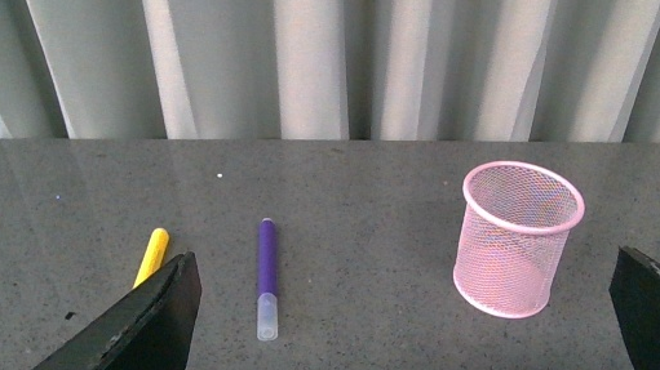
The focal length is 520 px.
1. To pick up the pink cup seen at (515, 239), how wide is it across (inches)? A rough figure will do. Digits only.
3
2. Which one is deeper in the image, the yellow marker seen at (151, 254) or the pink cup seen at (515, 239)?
yellow marker
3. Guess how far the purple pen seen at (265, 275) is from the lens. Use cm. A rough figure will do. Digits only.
44
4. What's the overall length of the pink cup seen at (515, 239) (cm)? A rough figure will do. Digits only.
12
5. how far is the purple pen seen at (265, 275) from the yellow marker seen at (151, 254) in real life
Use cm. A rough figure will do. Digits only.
10
